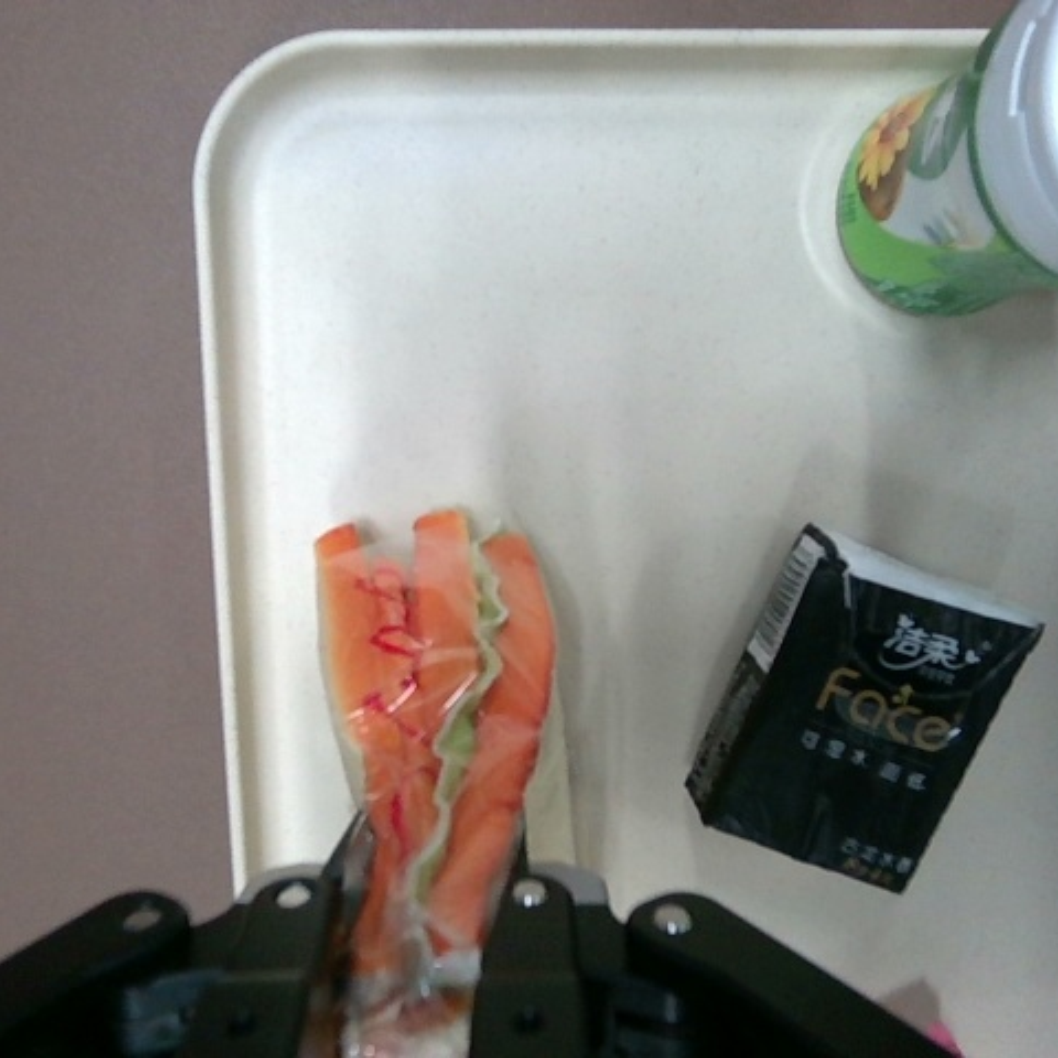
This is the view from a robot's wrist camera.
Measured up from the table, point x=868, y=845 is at three centimetres.
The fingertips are seven centimetres off the table.
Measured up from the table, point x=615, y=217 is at zero centimetres.
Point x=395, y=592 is four centimetres above the table.
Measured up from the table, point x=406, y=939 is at ten centimetres.
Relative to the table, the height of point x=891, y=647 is three centimetres.
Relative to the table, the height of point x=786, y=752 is three centimetres.
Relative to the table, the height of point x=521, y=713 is six centimetres.
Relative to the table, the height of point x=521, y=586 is three centimetres.
